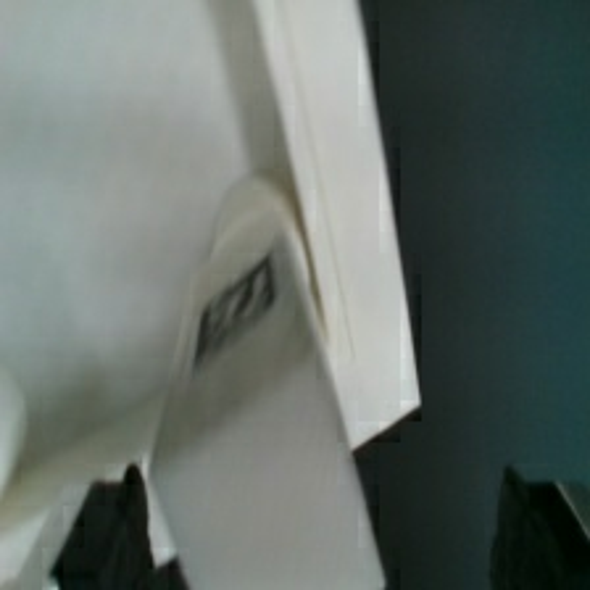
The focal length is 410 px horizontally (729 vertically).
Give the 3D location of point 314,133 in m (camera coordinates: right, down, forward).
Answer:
(0.005, -0.027, 0.128)

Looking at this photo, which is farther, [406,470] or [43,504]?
[406,470]

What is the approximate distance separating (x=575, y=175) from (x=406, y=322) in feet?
0.280

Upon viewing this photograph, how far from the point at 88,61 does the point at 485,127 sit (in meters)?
0.146

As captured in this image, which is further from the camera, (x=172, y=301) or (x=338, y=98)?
(x=172, y=301)

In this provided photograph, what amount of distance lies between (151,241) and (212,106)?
3.7 centimetres

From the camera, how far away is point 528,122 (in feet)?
0.536

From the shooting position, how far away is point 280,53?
12.3 centimetres

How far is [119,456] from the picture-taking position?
0.154 metres

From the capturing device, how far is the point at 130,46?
0.142 meters

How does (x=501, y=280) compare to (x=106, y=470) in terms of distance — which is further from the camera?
(x=501, y=280)

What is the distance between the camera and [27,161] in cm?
14.7

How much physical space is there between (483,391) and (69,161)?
177 millimetres

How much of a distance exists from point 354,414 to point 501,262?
0.250 feet

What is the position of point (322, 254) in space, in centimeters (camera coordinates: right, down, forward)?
(0.8, -0.7, 13.8)

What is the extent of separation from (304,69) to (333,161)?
1.8 centimetres

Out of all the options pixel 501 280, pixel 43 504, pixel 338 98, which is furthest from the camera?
pixel 501 280

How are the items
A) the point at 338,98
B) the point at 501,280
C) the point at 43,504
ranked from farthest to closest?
the point at 501,280 → the point at 43,504 → the point at 338,98

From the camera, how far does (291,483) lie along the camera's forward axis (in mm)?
83

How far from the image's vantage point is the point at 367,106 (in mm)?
127

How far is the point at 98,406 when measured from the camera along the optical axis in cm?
16.9

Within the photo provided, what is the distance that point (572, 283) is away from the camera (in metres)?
0.181

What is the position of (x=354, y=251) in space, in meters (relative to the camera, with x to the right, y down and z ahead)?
(0.018, -0.007, 0.138)
